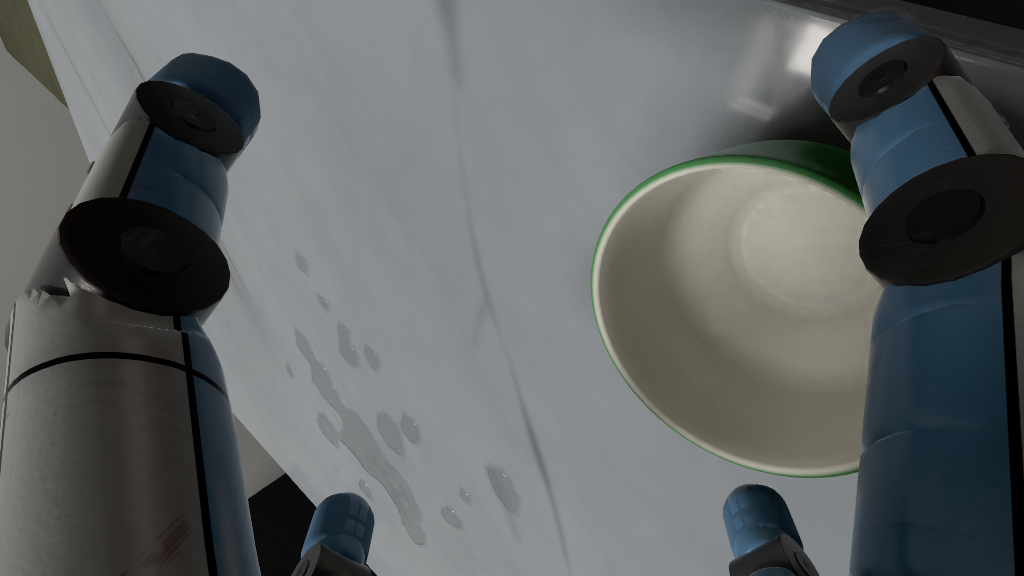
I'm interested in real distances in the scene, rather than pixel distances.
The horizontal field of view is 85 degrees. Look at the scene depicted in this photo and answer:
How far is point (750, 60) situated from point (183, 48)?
429 mm

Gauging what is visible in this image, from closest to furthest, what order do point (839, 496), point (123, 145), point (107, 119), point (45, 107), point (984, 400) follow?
1. point (984, 400)
2. point (123, 145)
3. point (839, 496)
4. point (107, 119)
5. point (45, 107)

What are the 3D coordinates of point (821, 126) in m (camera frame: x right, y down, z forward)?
(0.091, -0.048, 0.165)

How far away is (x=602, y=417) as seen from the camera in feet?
0.933

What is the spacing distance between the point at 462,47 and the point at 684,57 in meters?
0.103

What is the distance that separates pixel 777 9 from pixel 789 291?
0.086 metres

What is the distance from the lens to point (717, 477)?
0.250 m

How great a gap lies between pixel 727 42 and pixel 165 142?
0.158 meters

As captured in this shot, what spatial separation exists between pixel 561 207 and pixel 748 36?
0.326 ft

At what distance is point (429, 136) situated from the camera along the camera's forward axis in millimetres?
282

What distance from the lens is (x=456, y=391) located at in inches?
14.61

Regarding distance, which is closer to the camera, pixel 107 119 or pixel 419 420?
pixel 419 420

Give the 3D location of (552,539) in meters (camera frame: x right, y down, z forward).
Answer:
(0.027, 0.166, 0.369)

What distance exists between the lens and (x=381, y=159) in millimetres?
317

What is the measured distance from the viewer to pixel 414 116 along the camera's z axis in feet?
0.929

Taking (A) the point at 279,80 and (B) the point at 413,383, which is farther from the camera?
(B) the point at 413,383

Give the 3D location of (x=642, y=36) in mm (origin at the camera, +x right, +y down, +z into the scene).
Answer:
(44, -85, 189)

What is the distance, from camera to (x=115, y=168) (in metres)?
0.070

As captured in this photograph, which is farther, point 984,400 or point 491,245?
point 491,245

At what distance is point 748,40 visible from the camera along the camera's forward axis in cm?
16.8

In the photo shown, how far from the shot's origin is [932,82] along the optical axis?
7.5cm

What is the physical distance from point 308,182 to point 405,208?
0.344 feet

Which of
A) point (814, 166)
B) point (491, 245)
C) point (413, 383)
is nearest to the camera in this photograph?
point (814, 166)
